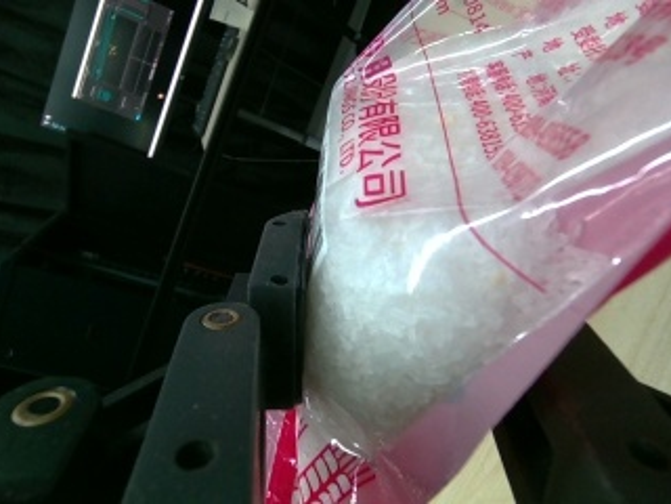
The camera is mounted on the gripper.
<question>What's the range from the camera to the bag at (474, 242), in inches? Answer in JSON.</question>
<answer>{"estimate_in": 2.6}</answer>
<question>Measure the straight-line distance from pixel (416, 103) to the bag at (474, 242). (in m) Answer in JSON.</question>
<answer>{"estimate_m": 0.037}</answer>
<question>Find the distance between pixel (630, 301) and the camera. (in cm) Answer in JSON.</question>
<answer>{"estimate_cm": 20.2}</answer>
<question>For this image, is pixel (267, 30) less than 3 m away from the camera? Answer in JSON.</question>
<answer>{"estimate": true}</answer>
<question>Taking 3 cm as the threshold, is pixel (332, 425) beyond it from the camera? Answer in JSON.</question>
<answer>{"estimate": true}</answer>
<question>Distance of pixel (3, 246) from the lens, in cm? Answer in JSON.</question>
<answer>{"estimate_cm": 212.2}</answer>
